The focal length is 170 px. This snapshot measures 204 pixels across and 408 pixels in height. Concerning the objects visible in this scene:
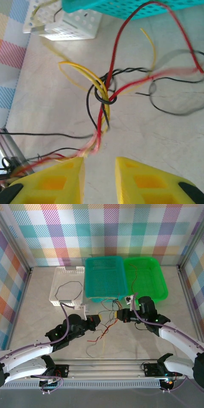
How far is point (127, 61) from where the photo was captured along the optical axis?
267mm

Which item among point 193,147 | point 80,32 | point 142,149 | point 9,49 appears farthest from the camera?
point 9,49

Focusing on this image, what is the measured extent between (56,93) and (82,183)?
1.134 ft

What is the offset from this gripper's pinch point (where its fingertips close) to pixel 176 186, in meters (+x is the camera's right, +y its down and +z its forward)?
(0.029, -0.004, -0.031)

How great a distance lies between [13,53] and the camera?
0.649m

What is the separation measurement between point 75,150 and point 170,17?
10.54 inches

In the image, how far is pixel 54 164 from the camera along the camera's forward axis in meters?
0.362

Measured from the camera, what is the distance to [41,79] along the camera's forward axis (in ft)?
1.588

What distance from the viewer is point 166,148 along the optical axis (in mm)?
202

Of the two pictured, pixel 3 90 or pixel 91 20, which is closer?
pixel 91 20

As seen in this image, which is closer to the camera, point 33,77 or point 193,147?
point 193,147

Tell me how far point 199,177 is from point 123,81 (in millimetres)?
159

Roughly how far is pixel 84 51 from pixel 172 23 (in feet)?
0.609

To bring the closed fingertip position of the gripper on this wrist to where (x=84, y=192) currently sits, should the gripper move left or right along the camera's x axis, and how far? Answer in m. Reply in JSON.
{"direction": "left", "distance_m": 0.029}

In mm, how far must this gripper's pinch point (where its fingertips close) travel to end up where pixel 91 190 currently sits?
212

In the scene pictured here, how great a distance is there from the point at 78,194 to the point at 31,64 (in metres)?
0.570

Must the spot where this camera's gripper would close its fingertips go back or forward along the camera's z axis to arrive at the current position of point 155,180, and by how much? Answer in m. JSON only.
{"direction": "back", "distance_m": 0.022}

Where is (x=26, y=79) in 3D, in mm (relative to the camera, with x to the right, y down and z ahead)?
(-265, -78, 572)

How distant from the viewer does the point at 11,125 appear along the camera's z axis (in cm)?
59.5

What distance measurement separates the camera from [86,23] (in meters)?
0.306

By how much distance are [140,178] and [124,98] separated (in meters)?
0.193

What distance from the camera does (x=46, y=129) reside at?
1.349ft

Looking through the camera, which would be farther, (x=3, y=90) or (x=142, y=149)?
(x=3, y=90)

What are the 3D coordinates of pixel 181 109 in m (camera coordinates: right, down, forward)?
(0.093, 0.009, 0.198)

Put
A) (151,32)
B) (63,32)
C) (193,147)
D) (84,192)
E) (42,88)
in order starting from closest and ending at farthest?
1. (193,147)
2. (151,32)
3. (84,192)
4. (63,32)
5. (42,88)

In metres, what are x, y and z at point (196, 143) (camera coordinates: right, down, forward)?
(0.101, 0.044, 0.182)

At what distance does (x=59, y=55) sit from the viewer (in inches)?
16.97
